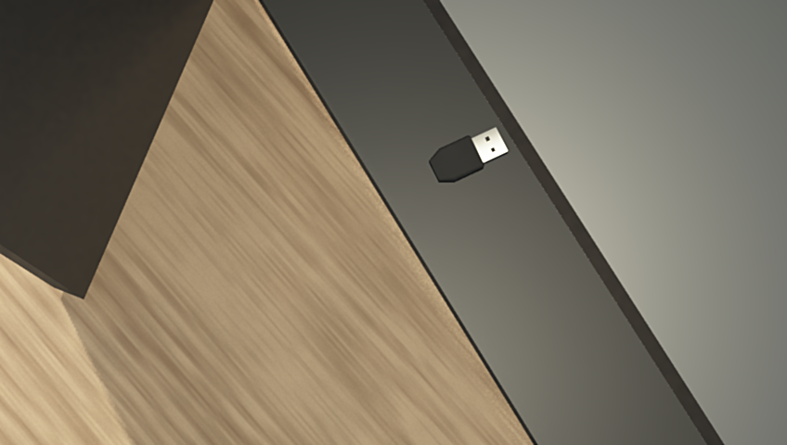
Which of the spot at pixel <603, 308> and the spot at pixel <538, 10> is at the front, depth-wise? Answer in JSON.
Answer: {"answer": "spot at pixel <538, 10>"}
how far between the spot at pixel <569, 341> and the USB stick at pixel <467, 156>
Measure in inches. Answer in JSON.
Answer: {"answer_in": 3.5}
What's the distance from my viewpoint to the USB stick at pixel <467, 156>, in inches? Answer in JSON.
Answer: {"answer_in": 24.8}
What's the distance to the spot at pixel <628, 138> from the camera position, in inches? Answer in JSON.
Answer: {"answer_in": 12.7}
